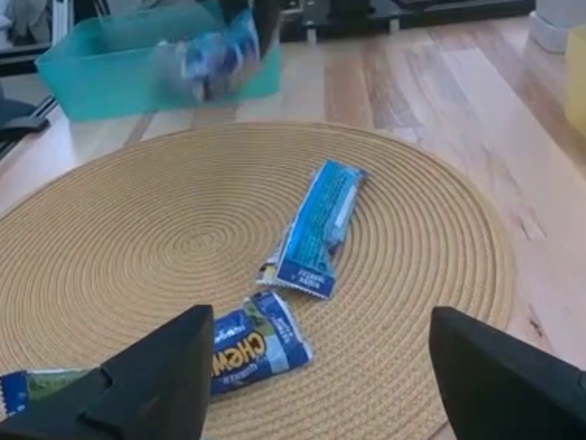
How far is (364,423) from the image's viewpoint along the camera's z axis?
0.204 meters

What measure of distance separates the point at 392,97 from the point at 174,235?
0.901 ft

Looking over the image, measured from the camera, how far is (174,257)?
31.6cm

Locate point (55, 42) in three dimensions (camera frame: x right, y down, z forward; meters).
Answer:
(-0.300, -0.223, 0.632)

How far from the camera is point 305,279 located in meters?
0.272

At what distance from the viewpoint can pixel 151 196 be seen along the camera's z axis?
39.0 centimetres

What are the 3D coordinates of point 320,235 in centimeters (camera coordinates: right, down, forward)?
(1.6, 0.9, 29.5)

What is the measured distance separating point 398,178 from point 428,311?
0.135 m

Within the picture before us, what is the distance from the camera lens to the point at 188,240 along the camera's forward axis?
33.1 cm

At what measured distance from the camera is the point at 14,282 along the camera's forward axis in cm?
32.1

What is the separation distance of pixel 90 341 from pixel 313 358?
0.124 metres

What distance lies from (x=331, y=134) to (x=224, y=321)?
239 millimetres

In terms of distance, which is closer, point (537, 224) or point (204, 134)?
point (537, 224)

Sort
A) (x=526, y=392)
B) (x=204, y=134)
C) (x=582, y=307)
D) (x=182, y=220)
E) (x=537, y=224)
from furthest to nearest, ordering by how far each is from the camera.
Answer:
(x=204, y=134), (x=182, y=220), (x=537, y=224), (x=582, y=307), (x=526, y=392)

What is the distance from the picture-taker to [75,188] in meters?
0.417

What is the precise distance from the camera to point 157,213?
0.366 metres

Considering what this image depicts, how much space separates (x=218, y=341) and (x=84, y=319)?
0.104 m

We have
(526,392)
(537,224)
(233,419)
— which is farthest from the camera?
(537,224)

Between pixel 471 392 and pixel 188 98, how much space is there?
51.0 centimetres

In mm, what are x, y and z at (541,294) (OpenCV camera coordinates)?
(125, 38, 258)

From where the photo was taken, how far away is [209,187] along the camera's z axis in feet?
1.275

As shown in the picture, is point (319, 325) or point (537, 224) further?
point (537, 224)
